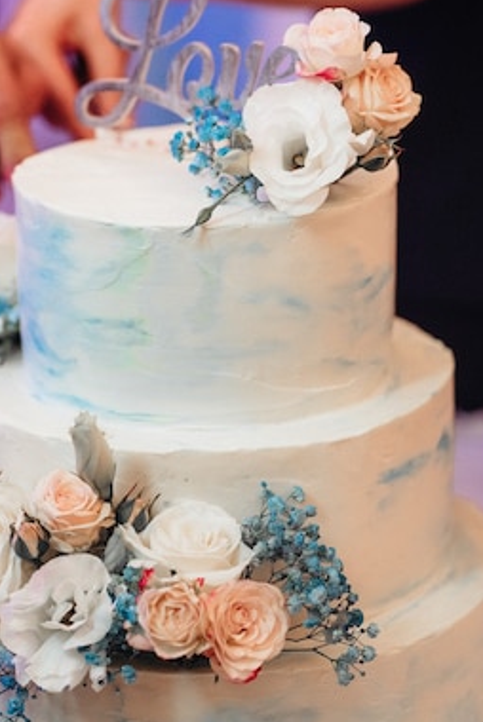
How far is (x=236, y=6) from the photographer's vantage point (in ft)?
12.7

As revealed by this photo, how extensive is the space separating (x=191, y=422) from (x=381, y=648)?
39 centimetres

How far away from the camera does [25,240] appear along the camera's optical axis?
231 centimetres

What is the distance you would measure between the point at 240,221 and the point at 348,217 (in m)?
0.15

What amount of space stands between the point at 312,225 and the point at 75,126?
1.68m

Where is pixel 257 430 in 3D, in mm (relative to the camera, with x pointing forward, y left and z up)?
(2215, -21, -91)

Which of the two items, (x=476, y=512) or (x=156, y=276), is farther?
(x=476, y=512)

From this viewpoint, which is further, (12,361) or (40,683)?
(12,361)

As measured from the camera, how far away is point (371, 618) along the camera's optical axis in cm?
232

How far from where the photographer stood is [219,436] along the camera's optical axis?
2.20m

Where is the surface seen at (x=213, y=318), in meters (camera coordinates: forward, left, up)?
(2.18, 0.04, 0.06)

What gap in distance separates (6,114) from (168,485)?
5.17 ft

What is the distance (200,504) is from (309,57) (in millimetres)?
588

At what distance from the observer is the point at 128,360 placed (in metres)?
2.22

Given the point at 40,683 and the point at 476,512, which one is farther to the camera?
the point at 476,512

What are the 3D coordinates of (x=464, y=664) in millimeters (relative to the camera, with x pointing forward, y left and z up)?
(2376, -310, -421)

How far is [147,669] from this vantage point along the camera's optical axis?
2.19m

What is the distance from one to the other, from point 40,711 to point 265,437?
19.0 inches

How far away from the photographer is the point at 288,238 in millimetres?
2165

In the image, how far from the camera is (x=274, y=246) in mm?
2163

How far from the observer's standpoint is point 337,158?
2114 mm
